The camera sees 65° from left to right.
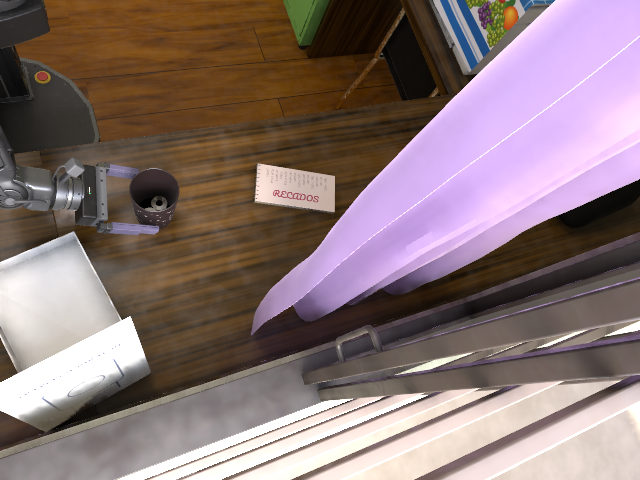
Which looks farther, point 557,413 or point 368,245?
point 368,245

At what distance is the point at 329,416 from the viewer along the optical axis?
2.398 ft

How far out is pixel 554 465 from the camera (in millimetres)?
2091

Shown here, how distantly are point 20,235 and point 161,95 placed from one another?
118.7 centimetres

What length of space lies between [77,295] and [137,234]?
0.559 feet

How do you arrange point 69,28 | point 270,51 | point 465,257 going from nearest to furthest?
point 465,257 < point 69,28 < point 270,51

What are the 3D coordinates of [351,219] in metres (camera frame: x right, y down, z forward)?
(0.034, -0.022, 0.542)

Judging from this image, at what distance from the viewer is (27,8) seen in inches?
39.90

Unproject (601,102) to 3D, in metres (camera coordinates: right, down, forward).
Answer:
(0.206, -0.100, 0.368)

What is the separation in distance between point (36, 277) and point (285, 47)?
1685mm

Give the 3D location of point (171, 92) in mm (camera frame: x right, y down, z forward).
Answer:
(-613, -609, 2080)

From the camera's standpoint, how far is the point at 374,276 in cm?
78.1

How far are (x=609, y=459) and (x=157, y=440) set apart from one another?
7.122 ft

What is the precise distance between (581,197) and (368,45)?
1940 mm

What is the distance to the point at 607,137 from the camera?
0.385m

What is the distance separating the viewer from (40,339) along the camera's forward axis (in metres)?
0.977

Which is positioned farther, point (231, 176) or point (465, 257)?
point (231, 176)

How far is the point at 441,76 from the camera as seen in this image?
152.2 cm

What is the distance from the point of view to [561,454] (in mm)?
2117

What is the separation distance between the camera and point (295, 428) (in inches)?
28.01

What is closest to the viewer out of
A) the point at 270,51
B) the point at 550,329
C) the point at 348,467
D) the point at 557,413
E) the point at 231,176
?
the point at 557,413

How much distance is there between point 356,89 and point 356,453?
2192 mm

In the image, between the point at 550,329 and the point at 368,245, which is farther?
the point at 368,245
